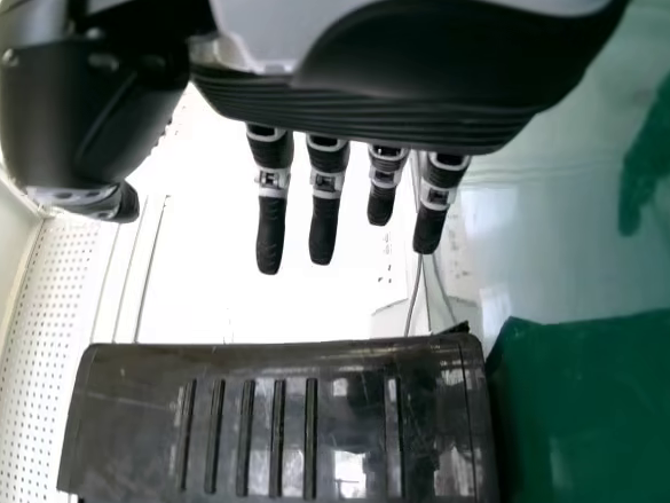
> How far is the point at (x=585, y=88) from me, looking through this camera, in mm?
113
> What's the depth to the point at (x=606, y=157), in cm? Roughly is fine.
11
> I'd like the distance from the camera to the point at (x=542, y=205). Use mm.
167
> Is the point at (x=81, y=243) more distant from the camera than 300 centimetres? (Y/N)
N
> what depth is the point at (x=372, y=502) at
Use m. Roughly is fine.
0.20
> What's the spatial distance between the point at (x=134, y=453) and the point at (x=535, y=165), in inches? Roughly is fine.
11
